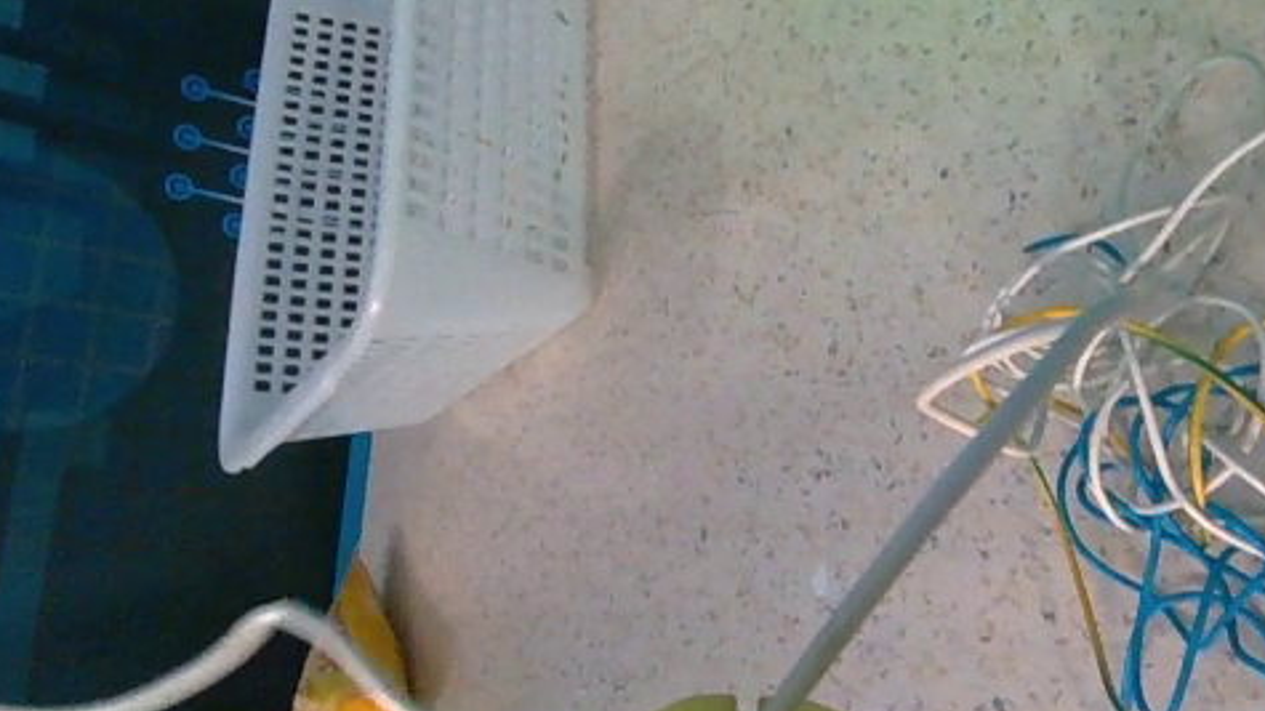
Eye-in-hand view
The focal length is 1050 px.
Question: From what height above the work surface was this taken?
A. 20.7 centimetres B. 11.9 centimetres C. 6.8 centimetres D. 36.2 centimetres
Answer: A.

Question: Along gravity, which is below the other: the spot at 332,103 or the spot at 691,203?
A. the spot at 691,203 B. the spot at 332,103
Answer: A.

